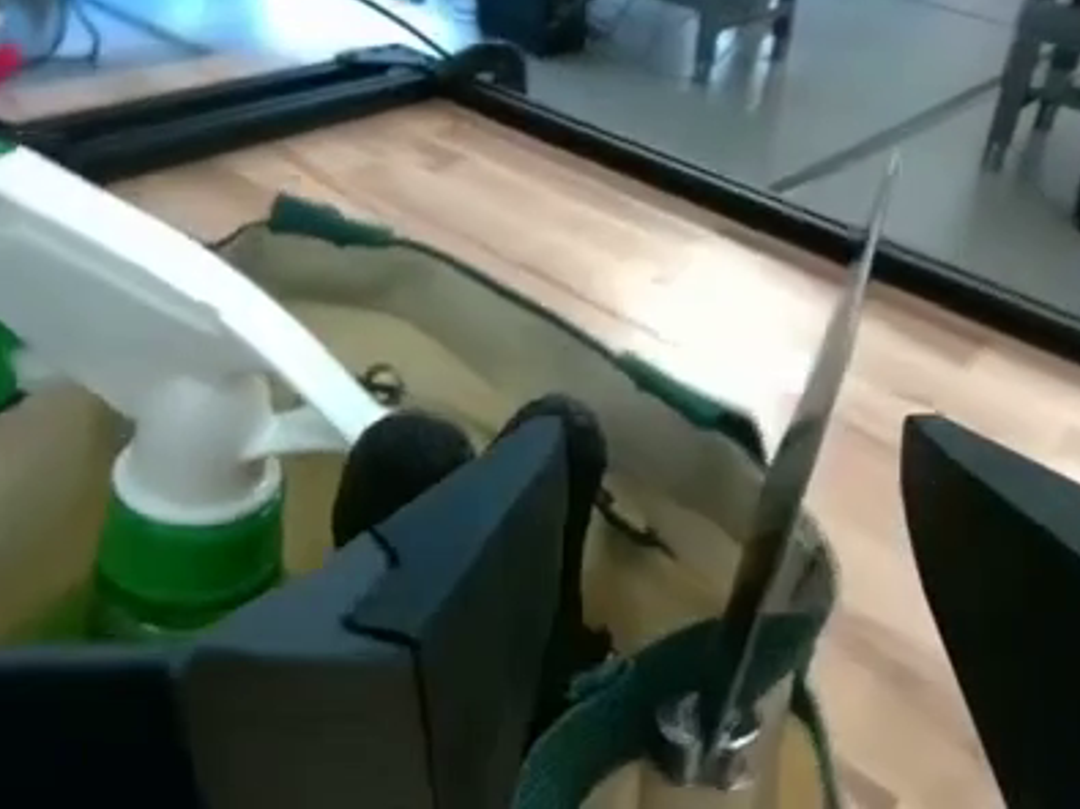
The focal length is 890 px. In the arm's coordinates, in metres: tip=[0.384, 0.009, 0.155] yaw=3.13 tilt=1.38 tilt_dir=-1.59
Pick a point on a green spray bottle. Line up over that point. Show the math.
Green spray bottle: at (129, 345)
Going straight down, the gripper lands at: (723, 718)
Gap right in the image ≈ -0.097 m
Gap up in the image ≈ 0.036 m
Image right, in the arm's axes = (cos(yaw), sin(yaw)) = (cos(3.13), sin(3.13)) = (-1.000, 0.012)
Image up, in the arm's axes = (-sin(yaw), cos(yaw)) = (-0.012, -1.000)
Move = gap right · image right + gap up · image up = -0.097 · (-1.000, 0.012) + 0.036 · (-0.012, -1.000) = (0.097, -0.037) m
Target = tip + move = (0.384, 0.009) + (0.097, -0.037) = (0.481, -0.028) m
Distance to move = √(0.097² + (-0.037)²) = 0.104 m
Lined up already (within 0.02 m)? 0.104 ≥ 0.02, so no
